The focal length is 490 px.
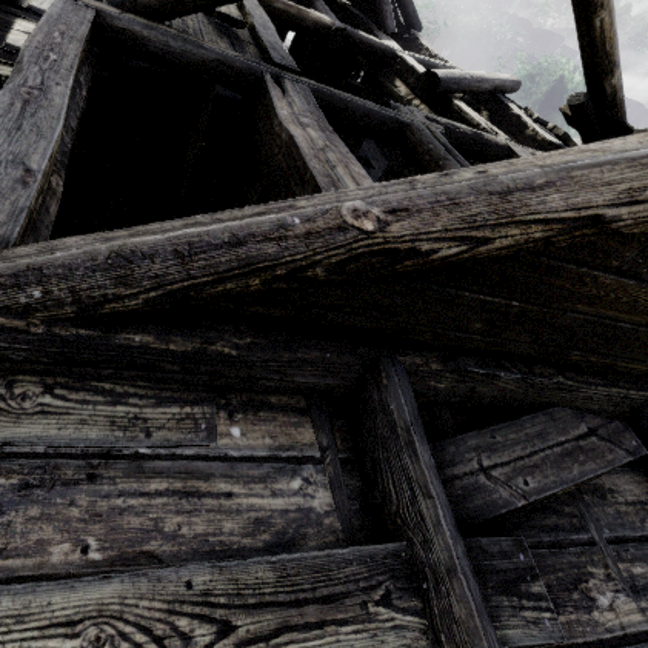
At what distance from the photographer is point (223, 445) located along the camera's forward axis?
2.20 m

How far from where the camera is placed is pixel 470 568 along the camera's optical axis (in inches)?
89.1

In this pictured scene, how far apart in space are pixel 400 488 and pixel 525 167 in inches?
58.5

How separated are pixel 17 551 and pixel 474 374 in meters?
2.40

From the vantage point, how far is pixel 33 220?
260cm

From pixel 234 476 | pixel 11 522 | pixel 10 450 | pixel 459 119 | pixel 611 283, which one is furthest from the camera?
pixel 459 119

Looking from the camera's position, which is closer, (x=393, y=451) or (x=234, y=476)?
(x=234, y=476)

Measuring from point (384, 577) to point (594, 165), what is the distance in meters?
1.86

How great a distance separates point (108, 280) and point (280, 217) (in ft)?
2.40

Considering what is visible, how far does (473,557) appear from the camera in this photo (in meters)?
2.34

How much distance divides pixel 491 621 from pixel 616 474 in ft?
5.64

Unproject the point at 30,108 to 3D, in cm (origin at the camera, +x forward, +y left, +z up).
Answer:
(274, 181, 133)

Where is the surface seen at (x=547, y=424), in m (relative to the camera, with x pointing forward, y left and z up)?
(3.04, -1.25, -0.55)

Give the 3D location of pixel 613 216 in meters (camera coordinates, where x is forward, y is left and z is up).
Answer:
(2.08, -1.14, 0.44)

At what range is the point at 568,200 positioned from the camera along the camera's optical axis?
2.01 m

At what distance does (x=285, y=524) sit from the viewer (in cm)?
214

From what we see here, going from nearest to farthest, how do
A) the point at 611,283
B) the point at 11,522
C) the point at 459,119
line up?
the point at 11,522, the point at 611,283, the point at 459,119

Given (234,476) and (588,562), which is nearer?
(234,476)

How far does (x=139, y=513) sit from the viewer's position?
1.88 meters

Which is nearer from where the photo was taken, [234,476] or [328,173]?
[234,476]

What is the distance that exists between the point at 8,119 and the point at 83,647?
2.65m

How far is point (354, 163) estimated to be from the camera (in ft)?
14.4

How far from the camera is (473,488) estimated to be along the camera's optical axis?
2662mm
